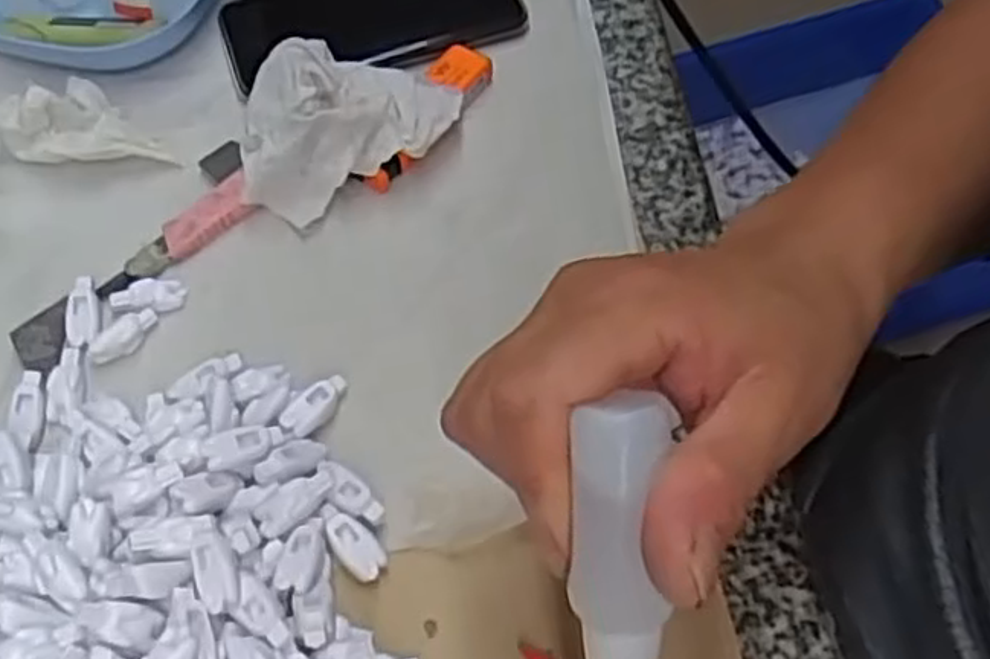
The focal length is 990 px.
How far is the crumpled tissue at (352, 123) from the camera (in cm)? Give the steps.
Edge pixels: (243, 113), (463, 113)
Physical size ≈ 9.2 cm
Apparent size = 463 - 243 = 220 px
Depth = focal length * physical size / apparent size = 990 * 9.2 / 220 = 41.4 cm
